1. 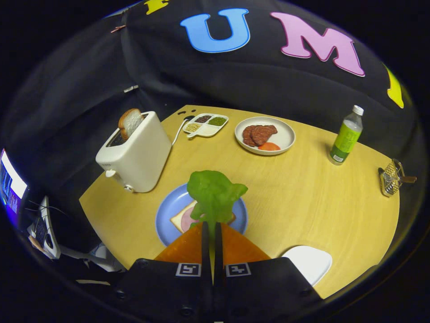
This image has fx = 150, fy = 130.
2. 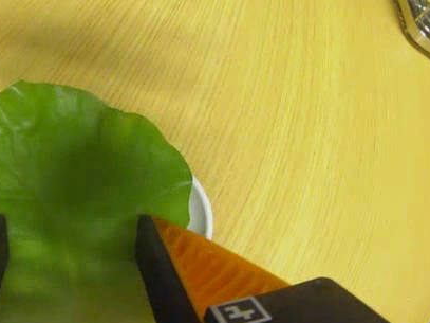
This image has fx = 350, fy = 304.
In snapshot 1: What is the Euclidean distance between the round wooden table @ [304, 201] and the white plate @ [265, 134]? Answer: 0.265 metres or so.
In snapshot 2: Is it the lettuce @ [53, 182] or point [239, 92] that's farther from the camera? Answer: Point [239, 92] sits farther back.
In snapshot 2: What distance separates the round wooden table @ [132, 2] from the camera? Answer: About 0.217 metres from the camera.
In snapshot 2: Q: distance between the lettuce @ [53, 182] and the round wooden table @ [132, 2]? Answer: Somewhere around 0.158 metres.
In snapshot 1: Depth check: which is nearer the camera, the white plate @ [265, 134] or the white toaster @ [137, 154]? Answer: The white toaster is the nearer one.
